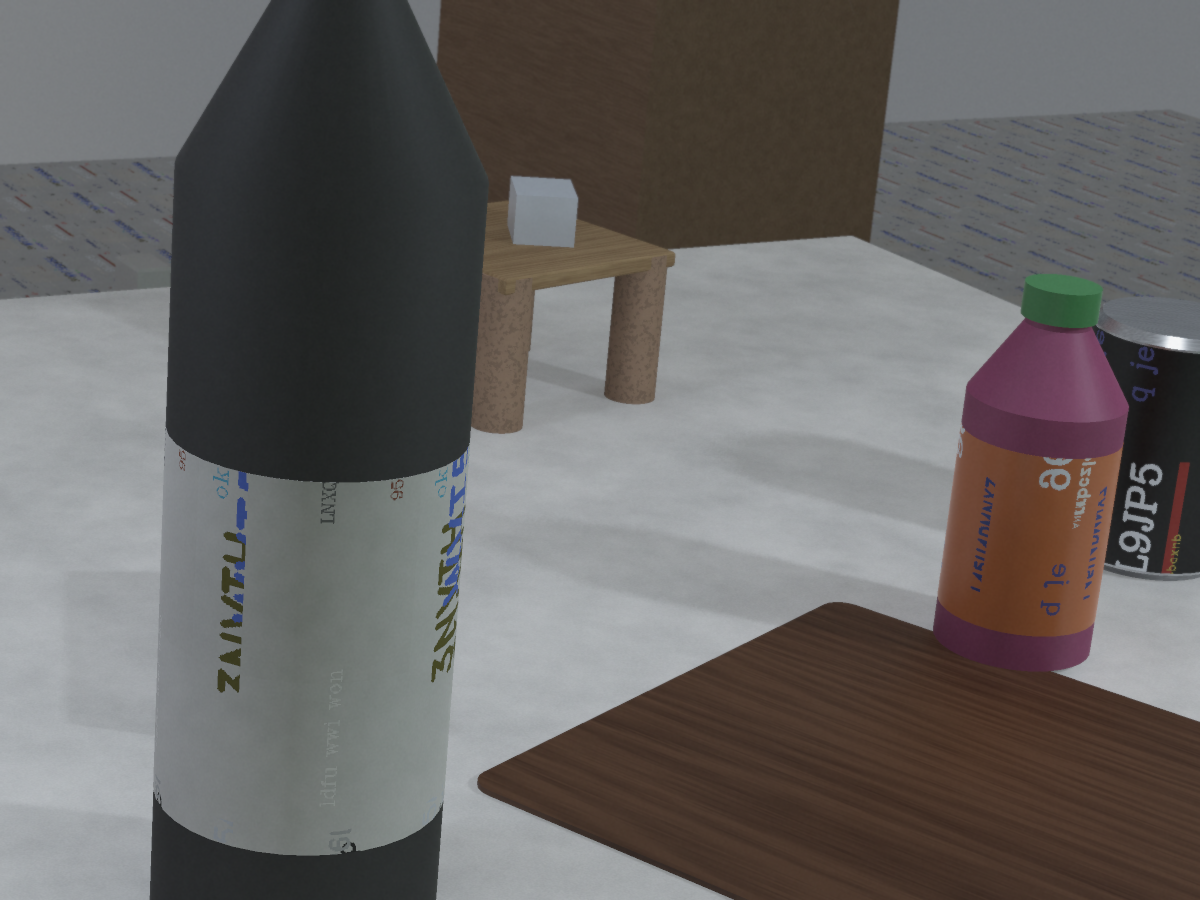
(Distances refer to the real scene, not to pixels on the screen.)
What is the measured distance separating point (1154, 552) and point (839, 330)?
37.5cm

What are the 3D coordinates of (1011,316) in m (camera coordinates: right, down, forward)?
(0.241, -0.078, 1.537)

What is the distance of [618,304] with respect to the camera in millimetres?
1304

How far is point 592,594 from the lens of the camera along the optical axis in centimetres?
107.2

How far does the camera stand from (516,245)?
4.226 feet

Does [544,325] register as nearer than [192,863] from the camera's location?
No

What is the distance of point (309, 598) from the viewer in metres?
0.73

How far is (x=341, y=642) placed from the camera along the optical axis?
738 millimetres

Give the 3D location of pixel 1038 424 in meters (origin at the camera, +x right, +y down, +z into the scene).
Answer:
(0.167, -0.010, 0.998)

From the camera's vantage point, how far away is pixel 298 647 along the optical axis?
73.6cm

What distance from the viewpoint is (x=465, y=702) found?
3.157 feet

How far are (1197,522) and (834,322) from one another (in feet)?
1.29

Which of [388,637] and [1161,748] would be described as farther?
[1161,748]

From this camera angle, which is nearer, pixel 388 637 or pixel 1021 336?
pixel 388 637

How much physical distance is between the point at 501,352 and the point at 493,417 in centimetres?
3.3

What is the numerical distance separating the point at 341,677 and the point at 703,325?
2.446 ft

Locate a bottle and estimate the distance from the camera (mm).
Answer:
(1033, 488), 1006 mm

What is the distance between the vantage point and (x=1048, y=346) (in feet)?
3.29
